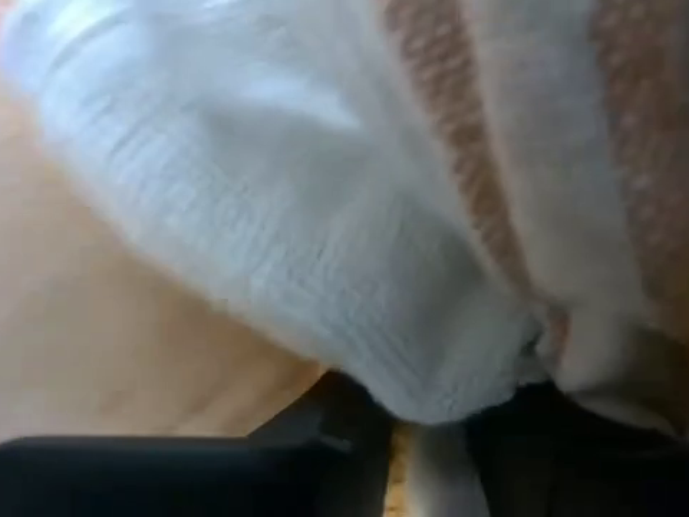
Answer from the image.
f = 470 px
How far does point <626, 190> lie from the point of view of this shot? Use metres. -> Point <626, 190> sits about 0.063m away.
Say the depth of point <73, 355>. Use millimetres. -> Point <73, 355> sits about 97mm away.
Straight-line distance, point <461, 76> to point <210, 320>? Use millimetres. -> 82mm or so.
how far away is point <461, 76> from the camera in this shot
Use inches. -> That's 2.6in.
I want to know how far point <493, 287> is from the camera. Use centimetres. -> 7.7cm, roughly.
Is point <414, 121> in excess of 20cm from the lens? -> No.
